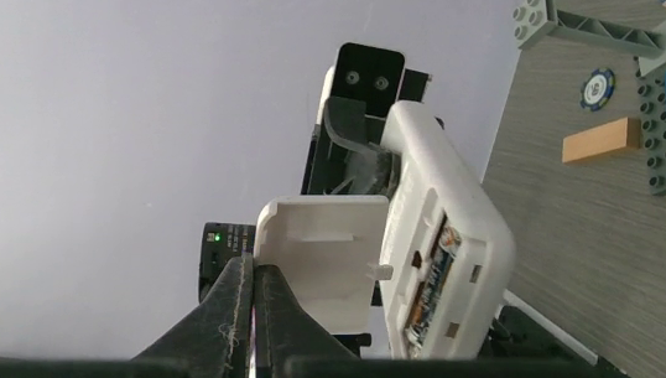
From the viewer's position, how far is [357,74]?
329mm

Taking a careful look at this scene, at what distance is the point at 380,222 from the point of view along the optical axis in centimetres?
14.8

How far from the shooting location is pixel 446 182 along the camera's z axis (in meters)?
0.151

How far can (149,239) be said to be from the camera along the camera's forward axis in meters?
0.698

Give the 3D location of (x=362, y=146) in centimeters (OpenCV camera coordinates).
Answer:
(1.2, -1.8, 23.1)

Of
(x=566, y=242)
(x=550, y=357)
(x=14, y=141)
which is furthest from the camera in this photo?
(x=14, y=141)

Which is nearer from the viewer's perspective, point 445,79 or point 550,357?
point 550,357

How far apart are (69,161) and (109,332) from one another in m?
0.248

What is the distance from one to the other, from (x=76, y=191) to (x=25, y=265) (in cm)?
12.8

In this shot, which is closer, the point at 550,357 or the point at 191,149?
the point at 550,357

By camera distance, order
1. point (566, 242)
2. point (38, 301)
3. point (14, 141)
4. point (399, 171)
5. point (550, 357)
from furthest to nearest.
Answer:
point (38, 301) > point (14, 141) > point (566, 242) > point (550, 357) > point (399, 171)

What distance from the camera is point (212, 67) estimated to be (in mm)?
667

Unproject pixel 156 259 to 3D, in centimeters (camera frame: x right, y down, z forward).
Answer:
(-24.2, 9.6, 70.6)

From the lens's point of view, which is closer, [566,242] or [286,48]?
[566,242]

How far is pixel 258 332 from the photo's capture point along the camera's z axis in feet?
0.305

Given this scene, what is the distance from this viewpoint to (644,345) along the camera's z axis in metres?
0.427

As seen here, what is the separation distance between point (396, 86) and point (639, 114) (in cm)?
25.9

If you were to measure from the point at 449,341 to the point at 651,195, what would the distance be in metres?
0.386

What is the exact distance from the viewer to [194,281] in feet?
2.362

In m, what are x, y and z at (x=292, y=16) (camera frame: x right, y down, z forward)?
(-0.052, -0.214, 0.675)

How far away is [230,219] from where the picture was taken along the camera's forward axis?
71.3 centimetres

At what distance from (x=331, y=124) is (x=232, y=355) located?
0.204m

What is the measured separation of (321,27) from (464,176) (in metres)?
0.567
